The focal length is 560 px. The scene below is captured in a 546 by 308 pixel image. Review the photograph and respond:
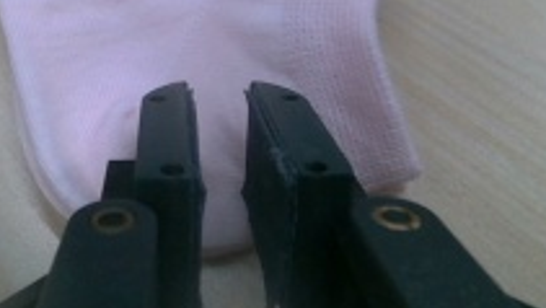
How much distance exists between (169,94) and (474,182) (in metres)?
0.07

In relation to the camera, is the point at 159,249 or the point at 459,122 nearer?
the point at 159,249

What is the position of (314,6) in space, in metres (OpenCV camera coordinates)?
(0.008, -0.031, 0.118)

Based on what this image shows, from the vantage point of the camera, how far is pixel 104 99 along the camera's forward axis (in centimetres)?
10.4

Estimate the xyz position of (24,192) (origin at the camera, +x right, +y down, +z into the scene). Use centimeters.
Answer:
(-4.8, 0.8, 10.4)

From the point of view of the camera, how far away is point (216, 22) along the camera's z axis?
0.12 metres

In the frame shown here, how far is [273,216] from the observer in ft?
0.27

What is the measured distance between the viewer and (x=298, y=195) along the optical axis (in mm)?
76

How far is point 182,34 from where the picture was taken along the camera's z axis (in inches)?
4.55

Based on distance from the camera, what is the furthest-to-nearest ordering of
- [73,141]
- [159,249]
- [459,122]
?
[459,122] → [73,141] → [159,249]

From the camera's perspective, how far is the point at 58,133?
96mm

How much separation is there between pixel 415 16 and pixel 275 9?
0.04 metres

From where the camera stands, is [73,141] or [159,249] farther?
[73,141]

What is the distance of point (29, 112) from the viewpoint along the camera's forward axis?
3.95 inches

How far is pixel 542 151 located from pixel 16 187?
0.11m

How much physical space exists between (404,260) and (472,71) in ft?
0.28

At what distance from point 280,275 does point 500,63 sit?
0.09m

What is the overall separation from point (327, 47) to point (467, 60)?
0.04m

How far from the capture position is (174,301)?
0.242 feet

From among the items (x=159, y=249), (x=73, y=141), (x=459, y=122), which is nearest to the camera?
(x=159, y=249)

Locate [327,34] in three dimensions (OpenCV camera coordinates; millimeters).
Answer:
(10, -24, 114)

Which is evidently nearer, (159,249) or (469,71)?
(159,249)

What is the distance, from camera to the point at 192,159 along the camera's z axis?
0.260 feet
